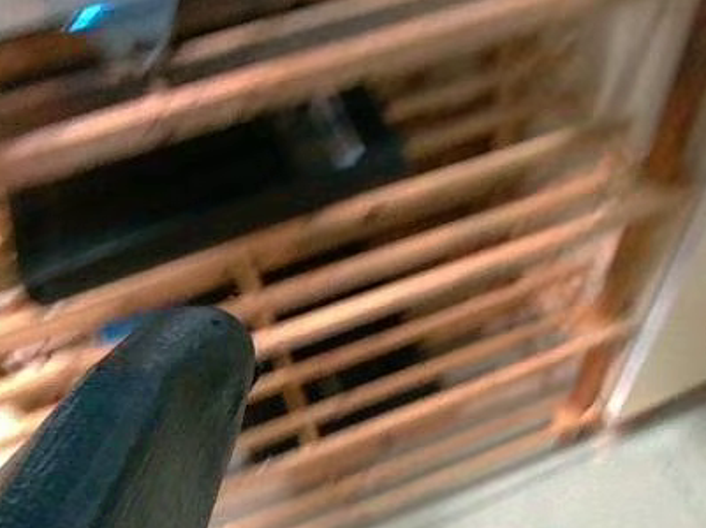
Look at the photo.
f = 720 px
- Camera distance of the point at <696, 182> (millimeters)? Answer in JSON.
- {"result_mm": 471}
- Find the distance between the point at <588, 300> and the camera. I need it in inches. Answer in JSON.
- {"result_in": 25.3}
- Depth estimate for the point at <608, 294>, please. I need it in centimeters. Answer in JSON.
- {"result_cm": 62.5}
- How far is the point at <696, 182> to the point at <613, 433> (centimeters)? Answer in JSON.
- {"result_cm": 46.3}
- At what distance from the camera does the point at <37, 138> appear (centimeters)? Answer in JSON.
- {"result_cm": 30.5}
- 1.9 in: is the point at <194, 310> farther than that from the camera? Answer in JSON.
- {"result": true}
